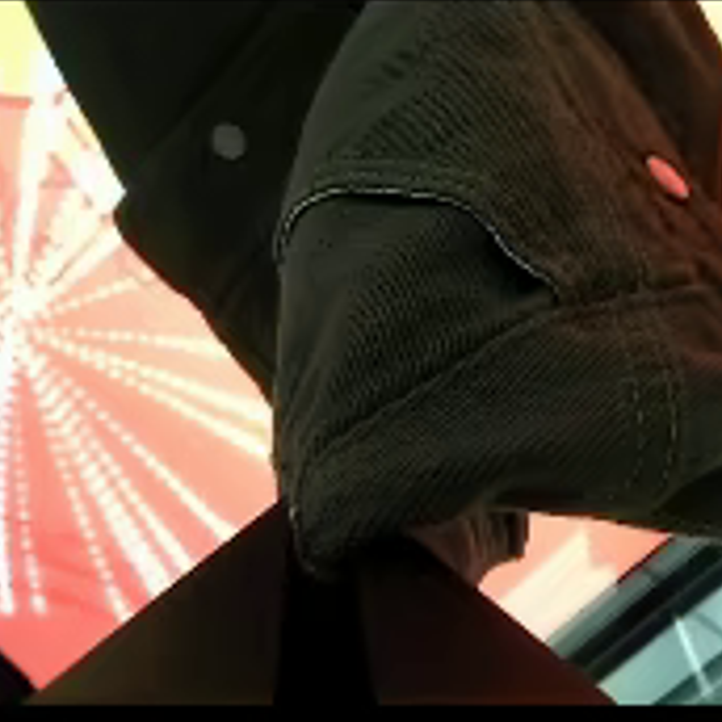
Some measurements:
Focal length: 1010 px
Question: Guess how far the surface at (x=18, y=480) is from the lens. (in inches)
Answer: 19.9 inches

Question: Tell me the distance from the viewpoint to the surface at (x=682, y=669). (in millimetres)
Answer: 470 millimetres

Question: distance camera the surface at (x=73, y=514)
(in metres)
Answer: 0.508 metres

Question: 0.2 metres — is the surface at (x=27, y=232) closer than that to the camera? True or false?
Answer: false

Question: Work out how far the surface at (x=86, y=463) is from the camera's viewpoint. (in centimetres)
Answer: 49.5 centimetres

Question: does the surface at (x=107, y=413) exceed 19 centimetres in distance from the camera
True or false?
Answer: true

